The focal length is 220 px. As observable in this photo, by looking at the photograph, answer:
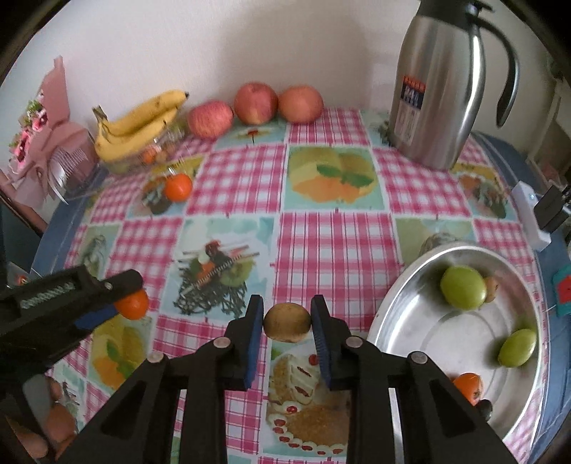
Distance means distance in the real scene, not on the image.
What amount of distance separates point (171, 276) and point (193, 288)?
34 millimetres

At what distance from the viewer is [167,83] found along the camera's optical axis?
28.9 centimetres

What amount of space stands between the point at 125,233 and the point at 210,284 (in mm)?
174

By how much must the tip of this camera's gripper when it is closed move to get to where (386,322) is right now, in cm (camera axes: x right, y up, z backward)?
(7.5, -2.1, -1.5)

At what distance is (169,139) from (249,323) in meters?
0.337

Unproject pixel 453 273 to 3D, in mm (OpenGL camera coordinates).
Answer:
(149, -25, -149)

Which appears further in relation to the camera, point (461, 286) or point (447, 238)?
point (447, 238)

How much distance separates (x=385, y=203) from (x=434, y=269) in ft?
0.303

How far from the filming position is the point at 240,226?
23.2 centimetres

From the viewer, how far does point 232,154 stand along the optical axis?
29.1 centimetres

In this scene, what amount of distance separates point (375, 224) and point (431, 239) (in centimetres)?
6.5

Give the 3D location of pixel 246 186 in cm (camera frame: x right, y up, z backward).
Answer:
(-4.6, 7.1, -25.5)

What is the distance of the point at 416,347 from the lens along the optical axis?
15.0cm

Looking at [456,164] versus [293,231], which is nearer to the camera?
[293,231]

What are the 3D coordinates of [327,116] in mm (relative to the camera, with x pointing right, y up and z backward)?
(72, 218, -321)

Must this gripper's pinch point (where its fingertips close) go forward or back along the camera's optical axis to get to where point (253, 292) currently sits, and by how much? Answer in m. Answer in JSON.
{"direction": "forward", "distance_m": 0.066}

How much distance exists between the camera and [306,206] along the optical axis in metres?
0.232

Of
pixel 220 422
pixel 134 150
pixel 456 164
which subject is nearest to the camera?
pixel 220 422

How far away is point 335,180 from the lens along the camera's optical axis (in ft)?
0.797

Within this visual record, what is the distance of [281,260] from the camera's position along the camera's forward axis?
207 mm

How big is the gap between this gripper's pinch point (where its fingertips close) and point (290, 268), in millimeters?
74

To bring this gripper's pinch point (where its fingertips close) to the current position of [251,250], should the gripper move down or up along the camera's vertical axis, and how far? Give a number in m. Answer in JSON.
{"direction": "up", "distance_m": 0.032}

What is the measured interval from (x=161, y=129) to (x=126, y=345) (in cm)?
32.3

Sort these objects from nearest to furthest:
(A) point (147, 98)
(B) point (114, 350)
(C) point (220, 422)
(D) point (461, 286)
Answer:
(C) point (220, 422) < (D) point (461, 286) < (B) point (114, 350) < (A) point (147, 98)

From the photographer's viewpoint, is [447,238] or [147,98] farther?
[147,98]

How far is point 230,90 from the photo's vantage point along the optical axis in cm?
32.0

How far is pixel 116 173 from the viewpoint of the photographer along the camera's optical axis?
0.322 meters
